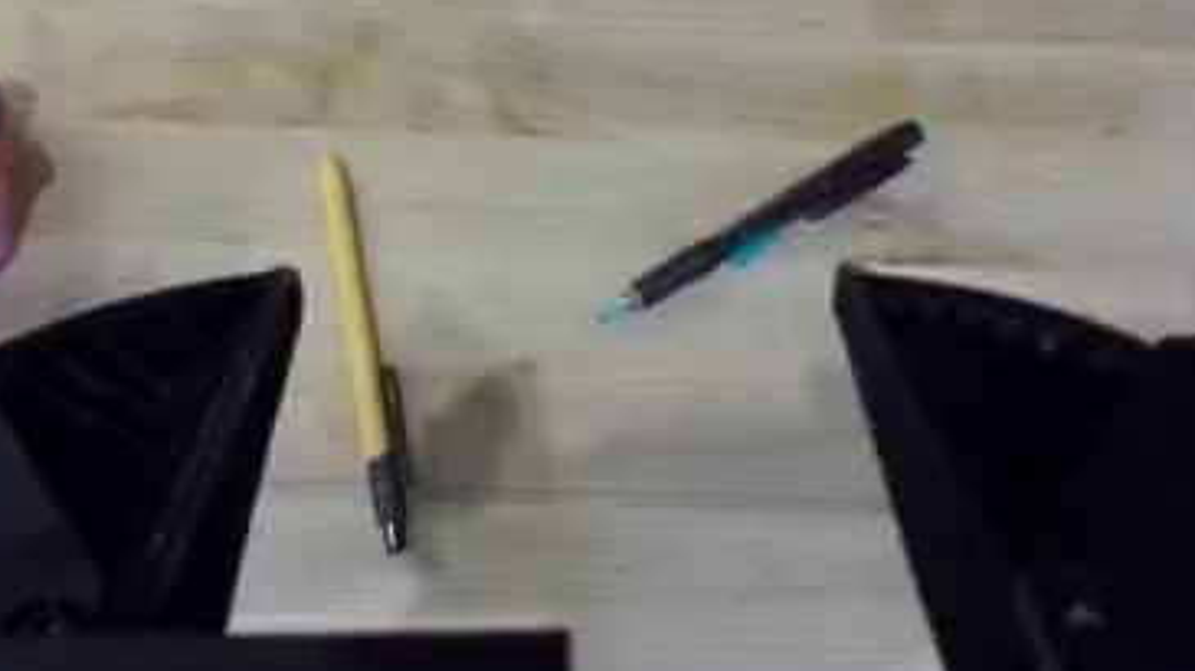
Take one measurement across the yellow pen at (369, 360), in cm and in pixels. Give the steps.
Actual size ≈ 14.5 cm
Endpoints: (335, 157), (401, 551)
Apparent size = √((401 - 335)² + (551 - 157)²) = 399 px
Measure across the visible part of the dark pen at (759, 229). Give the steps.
Actual size ≈ 14.2 cm
Endpoints: (604, 323), (924, 131)
Apparent size = √((924 - 604)² + (323 - 131)²) = 373 px
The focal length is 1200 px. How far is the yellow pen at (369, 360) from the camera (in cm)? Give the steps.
Depth = focal length · actual size / apparent size = 1200 · 14.5 / 399 = 43.6 cm
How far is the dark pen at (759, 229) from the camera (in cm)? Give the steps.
Depth = focal length · actual size / apparent size = 1200 · 14.2 / 373 = 45.7 cm
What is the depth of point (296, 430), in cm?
43.0
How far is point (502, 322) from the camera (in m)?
0.442
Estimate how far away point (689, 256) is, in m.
0.442
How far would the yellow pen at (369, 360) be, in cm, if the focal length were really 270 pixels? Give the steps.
Depth = focal length · actual size / apparent size = 270 · 14.5 / 399 = 9.8 cm
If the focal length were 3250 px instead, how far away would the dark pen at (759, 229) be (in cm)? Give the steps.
Depth = focal length · actual size / apparent size = 3250 · 14.2 / 373 = 123.7 cm
